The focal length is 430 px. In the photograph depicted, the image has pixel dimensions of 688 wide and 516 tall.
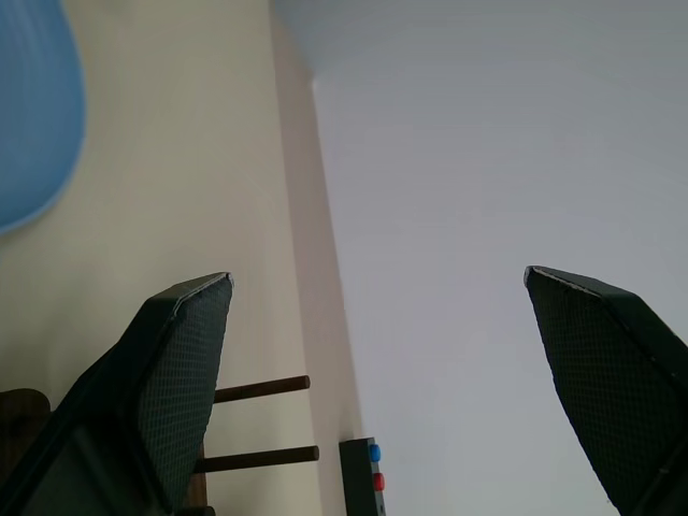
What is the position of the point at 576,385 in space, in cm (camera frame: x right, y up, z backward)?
(4.5, -2.4, -8.0)

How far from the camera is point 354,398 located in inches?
25.63

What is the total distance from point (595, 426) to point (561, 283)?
0.090ft

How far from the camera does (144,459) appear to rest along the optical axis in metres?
0.06

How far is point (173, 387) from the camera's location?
6.9 cm

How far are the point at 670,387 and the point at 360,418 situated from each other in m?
0.64

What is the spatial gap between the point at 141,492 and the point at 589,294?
0.08 meters

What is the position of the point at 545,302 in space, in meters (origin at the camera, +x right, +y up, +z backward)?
(0.045, -0.010, -0.093)

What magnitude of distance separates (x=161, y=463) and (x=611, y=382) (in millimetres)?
74

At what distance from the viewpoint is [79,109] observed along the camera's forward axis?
0.730ft

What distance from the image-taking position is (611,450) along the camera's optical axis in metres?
0.07

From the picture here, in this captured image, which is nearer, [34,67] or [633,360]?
[633,360]

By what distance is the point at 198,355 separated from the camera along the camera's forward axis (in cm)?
7.9

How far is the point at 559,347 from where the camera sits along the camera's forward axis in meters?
0.09

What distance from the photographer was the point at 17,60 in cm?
19.8

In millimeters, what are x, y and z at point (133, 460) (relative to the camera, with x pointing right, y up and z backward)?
(-30, -30, -62)

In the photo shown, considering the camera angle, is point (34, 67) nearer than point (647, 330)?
No

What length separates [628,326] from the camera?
0.225 feet

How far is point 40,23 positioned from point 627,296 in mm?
275
